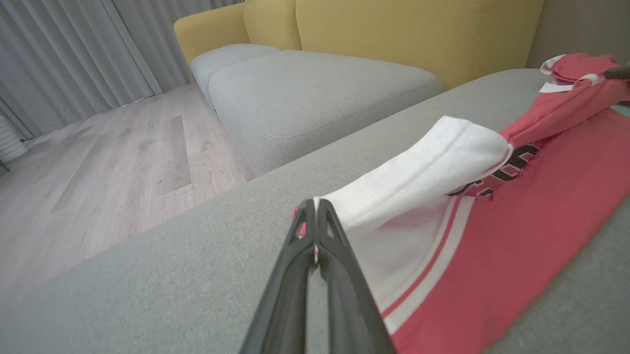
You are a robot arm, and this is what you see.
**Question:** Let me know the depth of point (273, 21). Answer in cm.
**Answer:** 161 cm

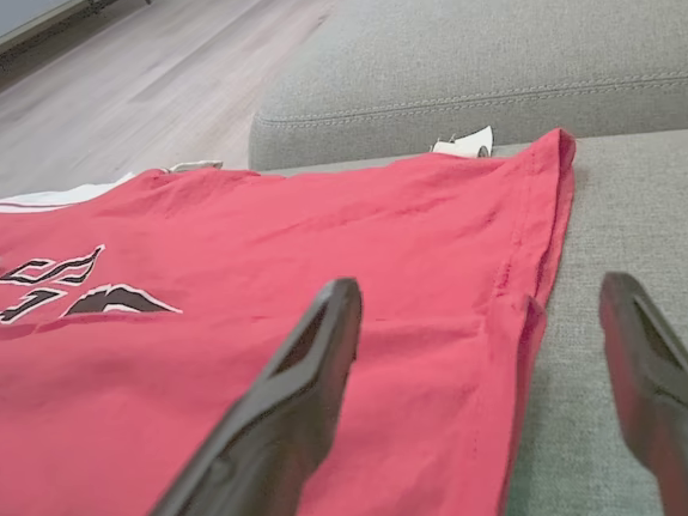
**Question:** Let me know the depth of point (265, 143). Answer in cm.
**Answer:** 56 cm

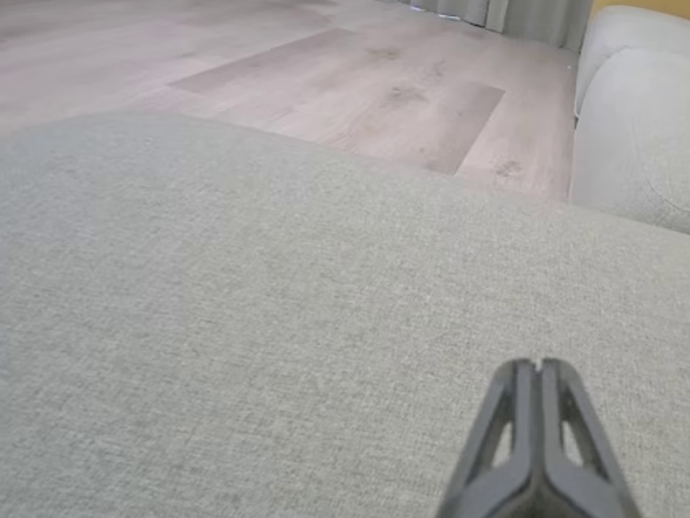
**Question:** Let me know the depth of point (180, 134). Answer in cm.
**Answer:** 48 cm

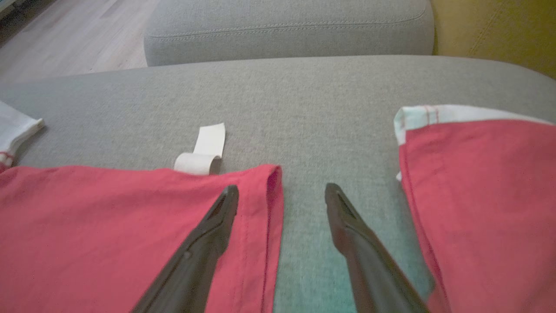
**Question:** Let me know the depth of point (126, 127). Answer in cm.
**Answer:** 20 cm

